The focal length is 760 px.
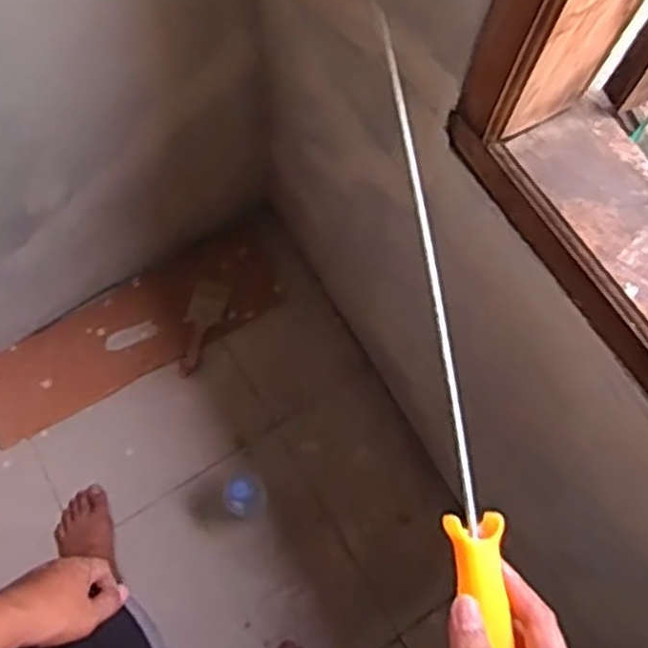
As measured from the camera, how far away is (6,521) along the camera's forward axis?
4.522 feet

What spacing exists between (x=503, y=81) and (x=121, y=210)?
0.846 m

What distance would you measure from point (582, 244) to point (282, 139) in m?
0.795

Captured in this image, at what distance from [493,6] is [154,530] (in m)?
1.129

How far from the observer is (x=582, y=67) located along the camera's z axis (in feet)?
1.804

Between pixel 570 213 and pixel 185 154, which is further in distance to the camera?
pixel 185 154

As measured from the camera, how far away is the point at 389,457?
1363mm

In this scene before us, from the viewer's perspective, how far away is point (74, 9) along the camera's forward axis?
0.793 m

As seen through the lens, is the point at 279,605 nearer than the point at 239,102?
No

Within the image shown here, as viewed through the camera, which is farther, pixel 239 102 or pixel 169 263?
pixel 169 263

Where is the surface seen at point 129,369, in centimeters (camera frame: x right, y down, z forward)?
(-37.4, 8.4, 144.2)

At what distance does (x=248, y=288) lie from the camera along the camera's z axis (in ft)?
4.837

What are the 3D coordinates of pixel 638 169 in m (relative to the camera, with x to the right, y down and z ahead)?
(0.247, -0.124, 0.610)

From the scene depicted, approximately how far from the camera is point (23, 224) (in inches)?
44.28

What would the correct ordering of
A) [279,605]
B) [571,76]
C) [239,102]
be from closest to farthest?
[571,76] → [239,102] → [279,605]

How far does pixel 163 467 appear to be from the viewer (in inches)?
55.26

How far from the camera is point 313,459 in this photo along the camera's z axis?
1400 mm

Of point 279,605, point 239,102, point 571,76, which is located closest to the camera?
point 571,76

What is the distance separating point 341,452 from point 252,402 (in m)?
0.188

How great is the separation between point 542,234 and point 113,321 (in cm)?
102.5

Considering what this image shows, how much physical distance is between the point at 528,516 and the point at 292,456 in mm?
505

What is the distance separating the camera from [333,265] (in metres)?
1.415

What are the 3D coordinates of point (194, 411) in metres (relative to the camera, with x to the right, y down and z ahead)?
(-0.245, 0.159, 1.426)
